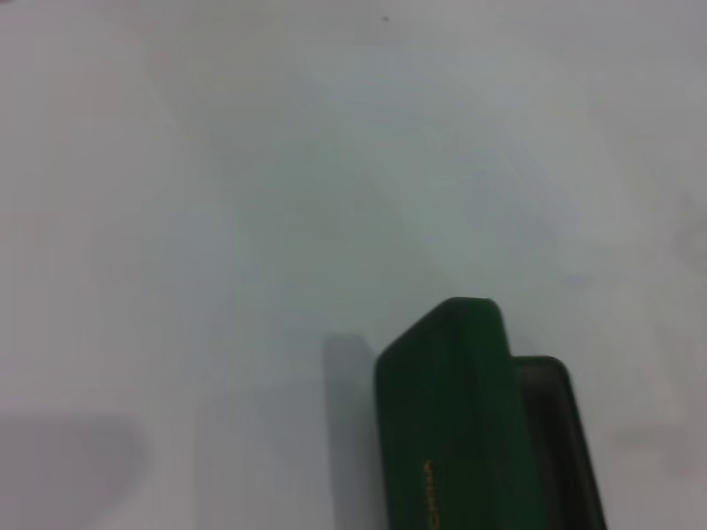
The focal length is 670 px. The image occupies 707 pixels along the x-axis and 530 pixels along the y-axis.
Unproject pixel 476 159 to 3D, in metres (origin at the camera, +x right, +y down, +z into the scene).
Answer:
(0.062, -0.052, 0.322)

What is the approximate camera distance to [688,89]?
1.224ft

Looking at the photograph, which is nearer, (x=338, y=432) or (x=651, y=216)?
(x=338, y=432)

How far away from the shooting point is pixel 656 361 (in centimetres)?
29.0

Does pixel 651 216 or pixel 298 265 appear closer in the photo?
pixel 298 265

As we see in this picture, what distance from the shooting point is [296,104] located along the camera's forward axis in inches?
12.36

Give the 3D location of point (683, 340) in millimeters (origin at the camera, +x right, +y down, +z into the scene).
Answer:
(147, 32, 297)

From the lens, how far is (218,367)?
0.822ft

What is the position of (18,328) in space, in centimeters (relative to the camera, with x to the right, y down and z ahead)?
(-11.8, 2.2, 24.5)

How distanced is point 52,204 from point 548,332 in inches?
8.23

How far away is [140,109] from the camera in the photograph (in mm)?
297

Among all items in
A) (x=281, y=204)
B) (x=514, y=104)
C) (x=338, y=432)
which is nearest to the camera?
(x=338, y=432)

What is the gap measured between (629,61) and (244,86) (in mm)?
214

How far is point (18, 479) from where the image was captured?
0.22m

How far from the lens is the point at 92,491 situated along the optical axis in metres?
0.23

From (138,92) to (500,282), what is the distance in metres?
0.18

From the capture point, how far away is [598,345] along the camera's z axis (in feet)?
0.94

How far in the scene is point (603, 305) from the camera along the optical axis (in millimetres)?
298

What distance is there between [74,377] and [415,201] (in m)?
0.16

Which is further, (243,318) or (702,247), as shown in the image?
(702,247)

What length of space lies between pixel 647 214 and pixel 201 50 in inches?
8.94

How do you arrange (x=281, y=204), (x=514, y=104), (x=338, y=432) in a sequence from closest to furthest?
(x=338, y=432) < (x=281, y=204) < (x=514, y=104)

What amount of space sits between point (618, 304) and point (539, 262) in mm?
39
